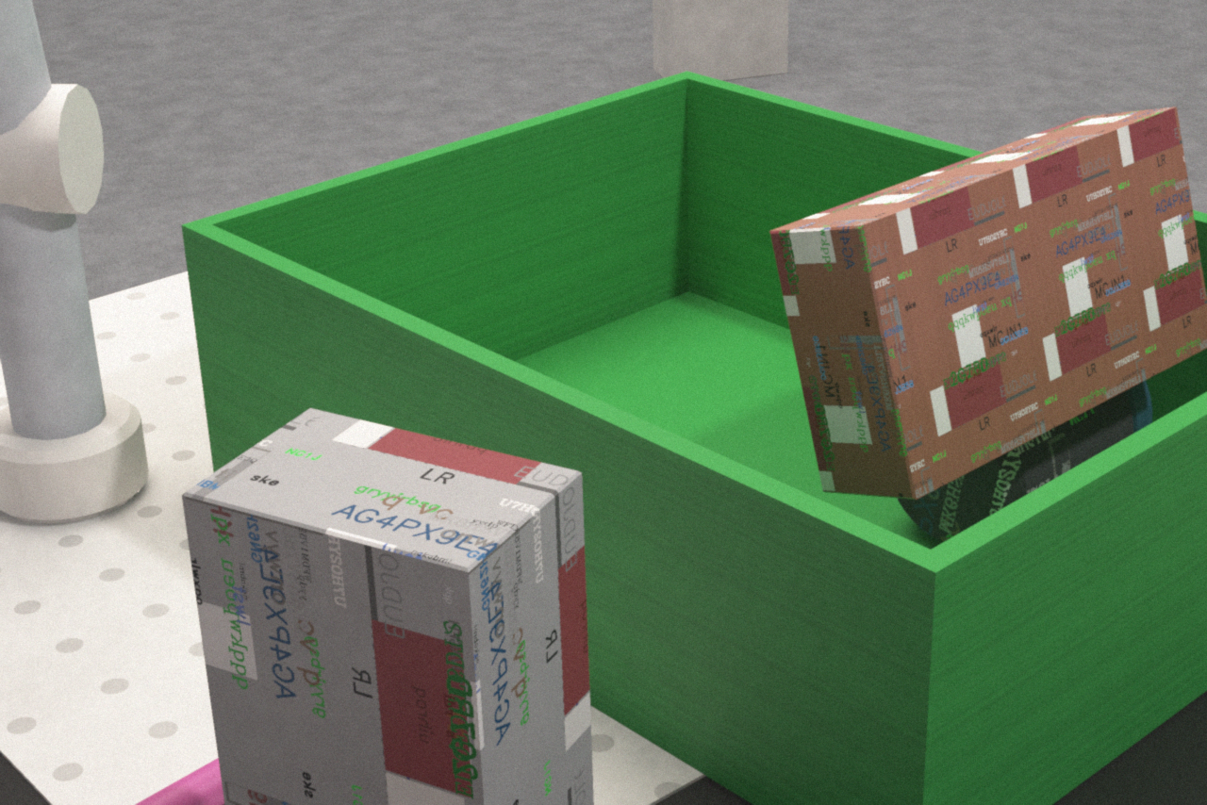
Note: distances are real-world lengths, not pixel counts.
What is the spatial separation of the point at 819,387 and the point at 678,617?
97 millimetres

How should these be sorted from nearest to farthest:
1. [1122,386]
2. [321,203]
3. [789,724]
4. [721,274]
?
[789,724] → [1122,386] → [321,203] → [721,274]

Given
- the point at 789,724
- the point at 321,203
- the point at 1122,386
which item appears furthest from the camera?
the point at 321,203

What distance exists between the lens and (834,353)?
2.205 feet

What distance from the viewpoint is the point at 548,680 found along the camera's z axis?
541mm

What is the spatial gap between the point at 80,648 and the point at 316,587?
0.879 ft

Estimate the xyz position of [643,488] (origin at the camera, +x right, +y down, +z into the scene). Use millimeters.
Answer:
(13, 28, 644)

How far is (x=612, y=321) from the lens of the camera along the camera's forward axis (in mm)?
1009

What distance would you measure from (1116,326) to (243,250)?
0.346 metres

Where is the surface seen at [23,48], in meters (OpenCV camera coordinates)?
(-0.225, -0.137, 0.760)

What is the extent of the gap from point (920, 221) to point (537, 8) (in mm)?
4365

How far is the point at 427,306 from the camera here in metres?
0.919

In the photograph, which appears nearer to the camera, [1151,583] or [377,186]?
[1151,583]

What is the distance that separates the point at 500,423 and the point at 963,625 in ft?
0.637

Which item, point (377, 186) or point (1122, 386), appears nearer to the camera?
point (1122, 386)

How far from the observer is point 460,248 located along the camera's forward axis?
3.024 ft

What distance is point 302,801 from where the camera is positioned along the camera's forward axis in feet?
1.830

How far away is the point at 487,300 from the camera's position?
94.4 centimetres

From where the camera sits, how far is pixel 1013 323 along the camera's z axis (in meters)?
0.697

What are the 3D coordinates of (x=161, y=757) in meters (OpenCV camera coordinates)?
(-0.155, 0.125, 0.688)

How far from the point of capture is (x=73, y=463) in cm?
82.6

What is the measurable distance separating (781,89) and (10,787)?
12.220 feet

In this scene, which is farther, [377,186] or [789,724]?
[377,186]
